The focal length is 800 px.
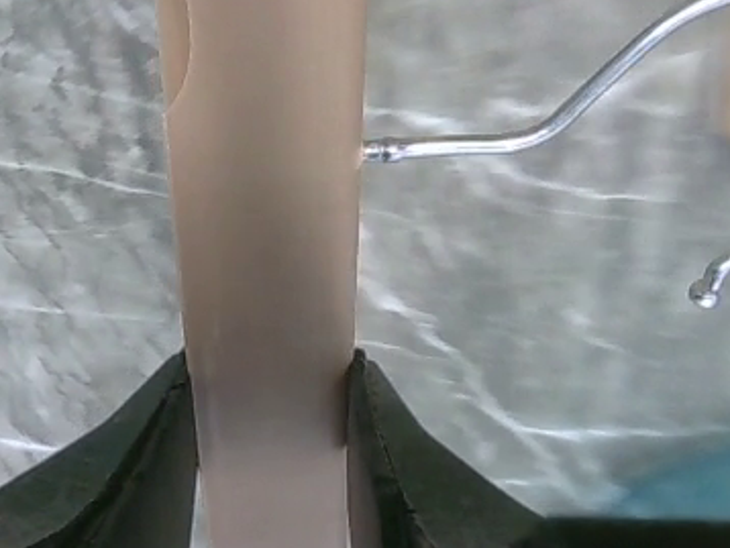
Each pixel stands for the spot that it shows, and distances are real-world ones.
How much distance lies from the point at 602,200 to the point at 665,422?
0.293 feet

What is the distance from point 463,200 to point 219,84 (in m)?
0.110

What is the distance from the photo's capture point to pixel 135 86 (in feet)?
0.547

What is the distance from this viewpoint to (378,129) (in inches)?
7.39

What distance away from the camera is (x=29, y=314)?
7.20 inches

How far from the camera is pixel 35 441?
199mm

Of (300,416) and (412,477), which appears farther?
(300,416)

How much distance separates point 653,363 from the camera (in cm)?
25.1

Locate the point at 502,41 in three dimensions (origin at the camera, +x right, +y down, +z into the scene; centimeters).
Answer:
(3.1, -5.3, 18.7)

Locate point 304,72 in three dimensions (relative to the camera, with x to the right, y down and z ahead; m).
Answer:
(-0.008, -0.026, 0.105)

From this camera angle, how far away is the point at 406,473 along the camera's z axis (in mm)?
90

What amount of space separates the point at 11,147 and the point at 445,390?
0.133 metres

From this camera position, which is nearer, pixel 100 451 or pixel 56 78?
pixel 100 451

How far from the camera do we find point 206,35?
9.9 centimetres

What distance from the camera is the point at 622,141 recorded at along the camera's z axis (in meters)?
0.210

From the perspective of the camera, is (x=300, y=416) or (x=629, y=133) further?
(x=629, y=133)

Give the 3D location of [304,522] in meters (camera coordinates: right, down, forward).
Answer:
(-0.011, 0.046, 0.149)

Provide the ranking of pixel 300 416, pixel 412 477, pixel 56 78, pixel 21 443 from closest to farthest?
pixel 412 477 → pixel 300 416 → pixel 56 78 → pixel 21 443

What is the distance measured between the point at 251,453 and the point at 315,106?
0.204ft

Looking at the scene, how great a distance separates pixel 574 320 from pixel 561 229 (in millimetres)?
31

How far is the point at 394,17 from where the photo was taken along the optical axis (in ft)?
0.580

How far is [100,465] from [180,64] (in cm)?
5.0

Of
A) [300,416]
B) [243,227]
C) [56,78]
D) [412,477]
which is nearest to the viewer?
[412,477]
